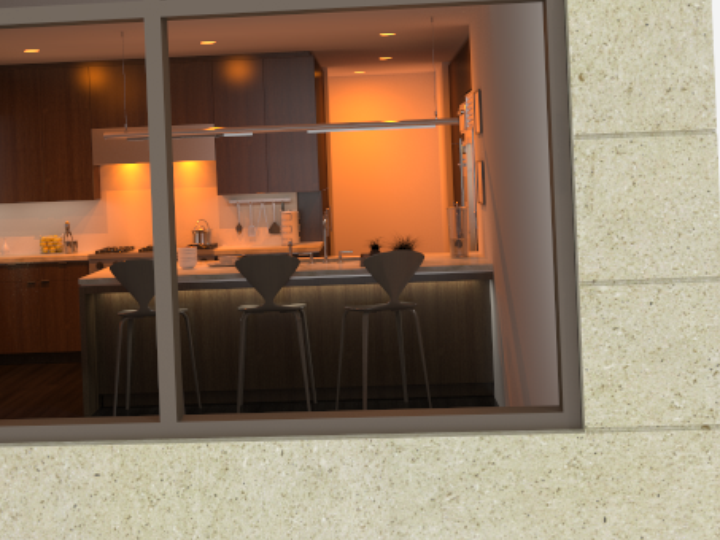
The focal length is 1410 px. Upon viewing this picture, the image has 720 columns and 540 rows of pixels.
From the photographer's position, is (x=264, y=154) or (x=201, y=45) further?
(x=264, y=154)

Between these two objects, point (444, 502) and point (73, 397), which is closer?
point (444, 502)

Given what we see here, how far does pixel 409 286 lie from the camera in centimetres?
951

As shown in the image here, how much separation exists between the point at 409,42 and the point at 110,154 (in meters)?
2.78

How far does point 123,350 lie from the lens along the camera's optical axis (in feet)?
31.4

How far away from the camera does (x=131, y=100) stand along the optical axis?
1211cm

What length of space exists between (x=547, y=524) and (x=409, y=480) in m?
0.53

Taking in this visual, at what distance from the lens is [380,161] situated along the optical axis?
628 inches

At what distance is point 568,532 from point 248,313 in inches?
167

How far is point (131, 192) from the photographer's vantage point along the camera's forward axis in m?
12.5

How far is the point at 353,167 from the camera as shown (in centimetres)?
1596

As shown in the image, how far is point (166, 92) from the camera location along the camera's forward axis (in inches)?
210

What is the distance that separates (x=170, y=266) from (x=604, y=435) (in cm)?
172

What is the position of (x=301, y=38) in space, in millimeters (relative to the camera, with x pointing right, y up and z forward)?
(-457, 1804, 10904)

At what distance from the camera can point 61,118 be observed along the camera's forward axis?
39.8 ft

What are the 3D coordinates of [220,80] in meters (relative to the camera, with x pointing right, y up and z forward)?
(-1.21, 1.64, 12.09)

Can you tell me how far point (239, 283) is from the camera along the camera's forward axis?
30.2 feet

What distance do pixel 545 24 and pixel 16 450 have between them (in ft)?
8.37

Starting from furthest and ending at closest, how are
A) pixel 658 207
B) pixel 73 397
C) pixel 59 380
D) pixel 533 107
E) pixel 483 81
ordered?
1. pixel 59 380
2. pixel 73 397
3. pixel 483 81
4. pixel 533 107
5. pixel 658 207

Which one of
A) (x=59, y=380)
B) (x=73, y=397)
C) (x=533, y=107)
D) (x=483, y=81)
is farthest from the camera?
(x=59, y=380)

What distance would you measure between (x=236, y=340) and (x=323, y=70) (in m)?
5.38

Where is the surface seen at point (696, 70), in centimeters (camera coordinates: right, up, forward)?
(122, 72, 514)

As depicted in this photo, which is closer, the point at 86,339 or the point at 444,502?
the point at 444,502
